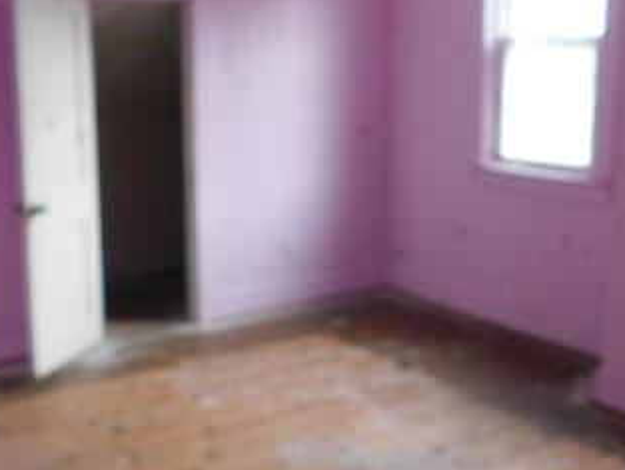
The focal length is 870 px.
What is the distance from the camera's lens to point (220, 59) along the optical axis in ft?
16.1

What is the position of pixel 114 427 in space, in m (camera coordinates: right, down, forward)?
(-0.83, 0.80, 3.65)

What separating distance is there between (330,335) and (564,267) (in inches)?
51.1

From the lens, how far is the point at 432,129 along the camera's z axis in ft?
17.4

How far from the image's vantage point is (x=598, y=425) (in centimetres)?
370

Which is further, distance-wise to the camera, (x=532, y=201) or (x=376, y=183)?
(x=376, y=183)

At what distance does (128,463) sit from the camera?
334 centimetres

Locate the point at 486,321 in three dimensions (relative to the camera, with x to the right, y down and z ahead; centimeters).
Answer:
(100, 49, 506)

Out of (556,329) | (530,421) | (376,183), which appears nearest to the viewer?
(530,421)

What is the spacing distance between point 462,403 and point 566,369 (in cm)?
71

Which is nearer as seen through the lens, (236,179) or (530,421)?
(530,421)

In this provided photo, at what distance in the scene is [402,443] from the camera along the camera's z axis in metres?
3.52

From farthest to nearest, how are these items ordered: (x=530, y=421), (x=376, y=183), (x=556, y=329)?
(x=376, y=183)
(x=556, y=329)
(x=530, y=421)

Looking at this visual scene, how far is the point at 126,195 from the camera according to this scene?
6.08m

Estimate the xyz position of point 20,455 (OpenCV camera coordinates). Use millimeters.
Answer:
(-1136, 855, 3391)

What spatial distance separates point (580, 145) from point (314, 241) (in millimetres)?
1734

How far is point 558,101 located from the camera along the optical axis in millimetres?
4578

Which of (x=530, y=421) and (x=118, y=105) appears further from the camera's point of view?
(x=118, y=105)

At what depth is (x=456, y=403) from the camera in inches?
154

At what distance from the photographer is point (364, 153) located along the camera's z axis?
5571 mm

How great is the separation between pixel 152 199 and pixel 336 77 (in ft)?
5.55

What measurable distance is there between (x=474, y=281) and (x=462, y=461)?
1.92 m

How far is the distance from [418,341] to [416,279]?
2.93 feet
